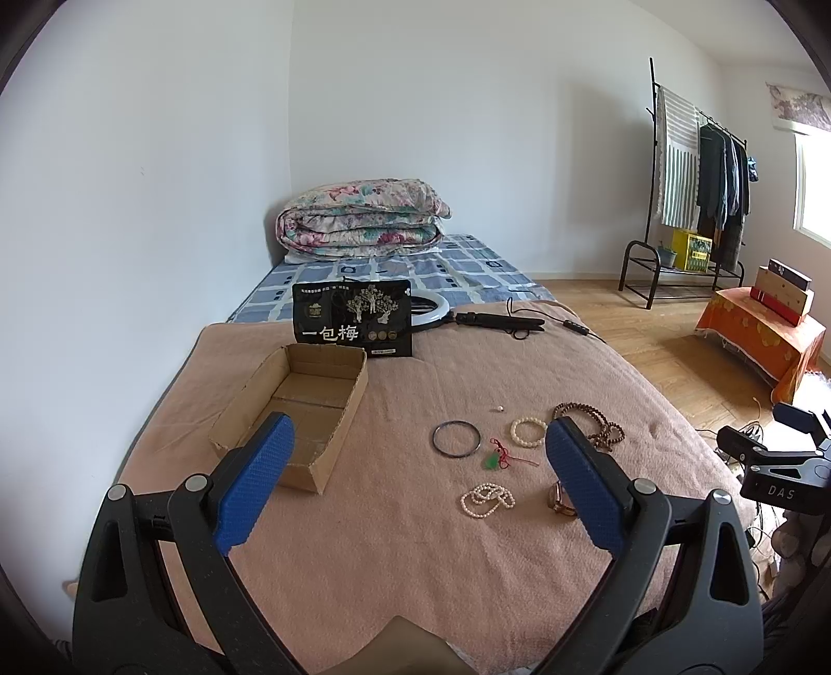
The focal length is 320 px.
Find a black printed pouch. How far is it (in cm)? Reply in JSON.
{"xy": [352, 320], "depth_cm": 61.7}
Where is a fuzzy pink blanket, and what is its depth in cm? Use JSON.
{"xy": [416, 545], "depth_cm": 29.3}
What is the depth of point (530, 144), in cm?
165.1
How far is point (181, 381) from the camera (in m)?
0.526
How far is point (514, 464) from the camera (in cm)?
39.2
